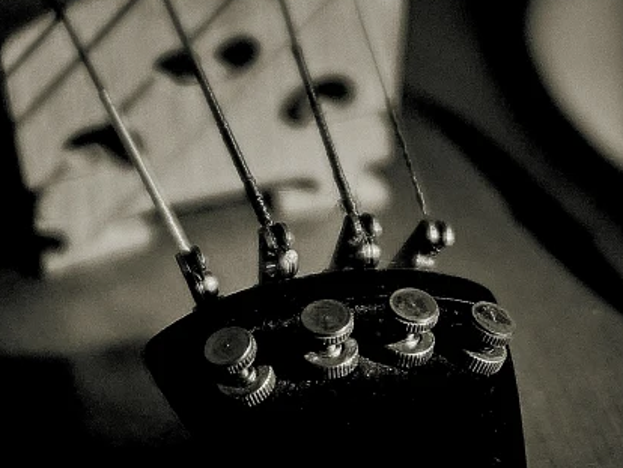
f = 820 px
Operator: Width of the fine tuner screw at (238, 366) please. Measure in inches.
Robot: 0.2
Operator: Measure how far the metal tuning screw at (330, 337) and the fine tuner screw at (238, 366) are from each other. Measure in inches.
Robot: 0.5
